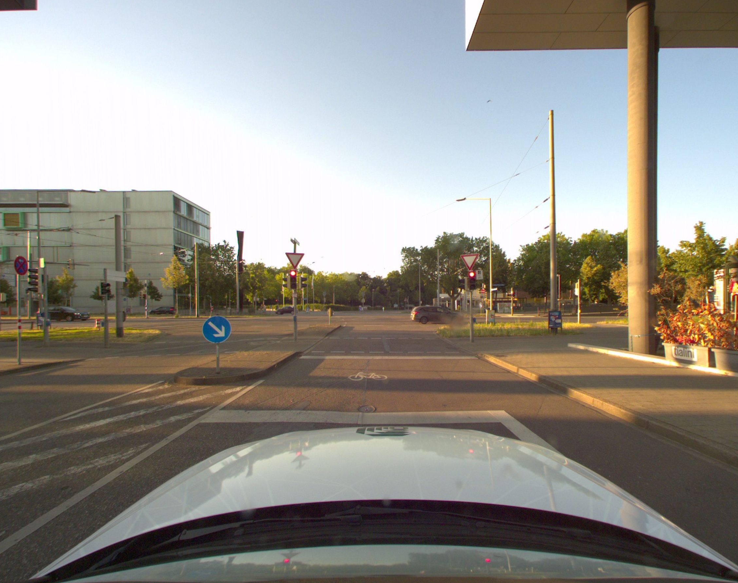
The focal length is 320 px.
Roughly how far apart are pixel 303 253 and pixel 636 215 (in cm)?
1200

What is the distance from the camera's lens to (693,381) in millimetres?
5584

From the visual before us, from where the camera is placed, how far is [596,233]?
219ft

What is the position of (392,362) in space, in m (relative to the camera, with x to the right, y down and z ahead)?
(0.69, 2.02, 9.07)

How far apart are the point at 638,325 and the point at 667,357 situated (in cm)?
185

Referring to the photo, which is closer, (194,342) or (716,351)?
(716,351)

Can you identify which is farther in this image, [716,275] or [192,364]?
[716,275]

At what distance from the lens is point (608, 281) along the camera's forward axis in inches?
414

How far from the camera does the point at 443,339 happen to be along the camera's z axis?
612 inches

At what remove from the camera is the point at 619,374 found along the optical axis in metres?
6.33

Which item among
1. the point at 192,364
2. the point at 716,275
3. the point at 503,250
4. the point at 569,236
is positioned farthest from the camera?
the point at 569,236

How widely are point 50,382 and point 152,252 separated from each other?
246 feet

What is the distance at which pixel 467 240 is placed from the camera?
6752 cm

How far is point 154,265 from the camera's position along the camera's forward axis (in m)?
70.4

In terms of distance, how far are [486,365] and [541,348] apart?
3.51 m

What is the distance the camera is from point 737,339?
579cm

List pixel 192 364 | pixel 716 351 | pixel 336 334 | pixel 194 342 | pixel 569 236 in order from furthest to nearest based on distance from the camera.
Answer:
pixel 569 236
pixel 336 334
pixel 194 342
pixel 192 364
pixel 716 351

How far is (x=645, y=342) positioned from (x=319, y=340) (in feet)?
38.9

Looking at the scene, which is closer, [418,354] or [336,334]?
[418,354]

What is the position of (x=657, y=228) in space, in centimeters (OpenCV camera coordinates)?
(976, -210, 1057)

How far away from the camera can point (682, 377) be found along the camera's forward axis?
588 centimetres

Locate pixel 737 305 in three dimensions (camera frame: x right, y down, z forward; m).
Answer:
(9.09, 0.35, 7.58)

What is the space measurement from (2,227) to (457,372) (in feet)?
336
